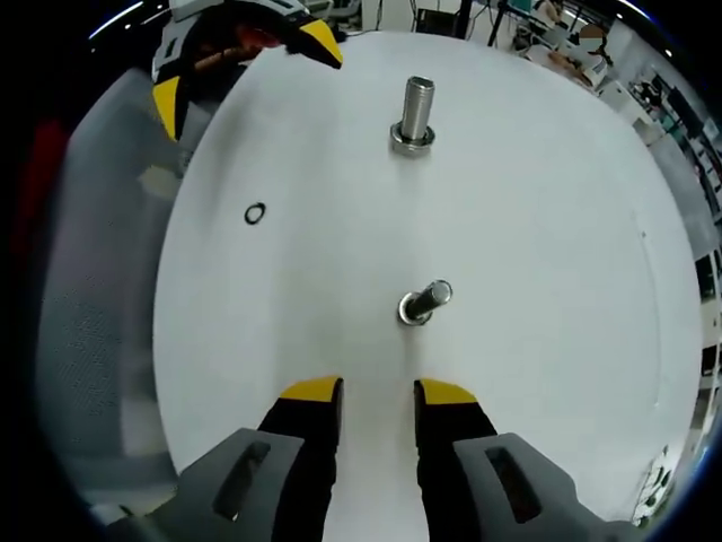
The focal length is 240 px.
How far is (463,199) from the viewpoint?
6.57 inches

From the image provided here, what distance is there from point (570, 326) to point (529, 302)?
50 mm

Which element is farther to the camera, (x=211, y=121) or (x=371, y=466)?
(x=211, y=121)

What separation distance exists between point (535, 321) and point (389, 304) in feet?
0.354

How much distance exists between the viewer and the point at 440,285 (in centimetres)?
8.9

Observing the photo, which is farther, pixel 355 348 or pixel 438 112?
pixel 438 112

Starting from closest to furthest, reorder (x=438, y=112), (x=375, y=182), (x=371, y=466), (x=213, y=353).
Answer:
(x=371, y=466), (x=213, y=353), (x=375, y=182), (x=438, y=112)

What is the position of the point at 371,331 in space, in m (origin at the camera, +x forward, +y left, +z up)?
(0.141, -0.001, -0.033)

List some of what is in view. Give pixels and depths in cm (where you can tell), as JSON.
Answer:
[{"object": "small bolt", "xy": [422, 303]}, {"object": "large bolt", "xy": [415, 114], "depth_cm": 14.1}]

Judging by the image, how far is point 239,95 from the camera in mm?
225

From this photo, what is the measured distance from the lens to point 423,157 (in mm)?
178

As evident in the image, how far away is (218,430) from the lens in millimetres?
120

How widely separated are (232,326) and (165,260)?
0.105 meters

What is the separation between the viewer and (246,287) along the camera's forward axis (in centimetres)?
14.9

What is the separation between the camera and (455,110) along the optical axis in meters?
0.201

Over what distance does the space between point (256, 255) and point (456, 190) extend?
6.16 inches

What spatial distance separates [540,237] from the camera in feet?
0.521

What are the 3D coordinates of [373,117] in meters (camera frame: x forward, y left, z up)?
(0.193, -0.004, 0.152)
